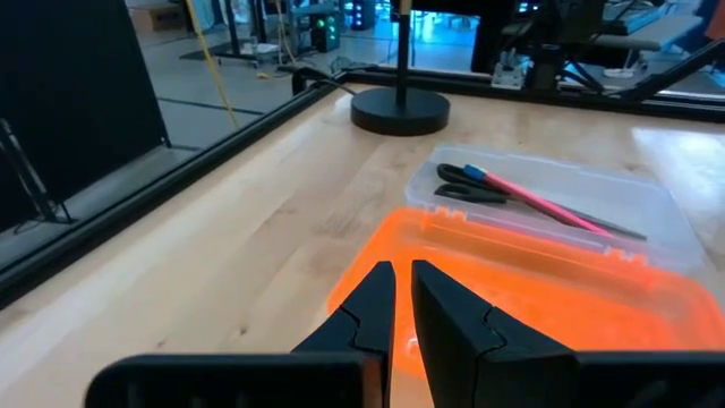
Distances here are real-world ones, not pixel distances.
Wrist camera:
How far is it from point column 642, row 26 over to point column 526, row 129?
67 centimetres

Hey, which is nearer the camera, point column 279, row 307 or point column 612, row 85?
point column 279, row 307

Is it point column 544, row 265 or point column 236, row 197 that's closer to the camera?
point column 544, row 265

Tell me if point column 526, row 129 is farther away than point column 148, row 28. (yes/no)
no

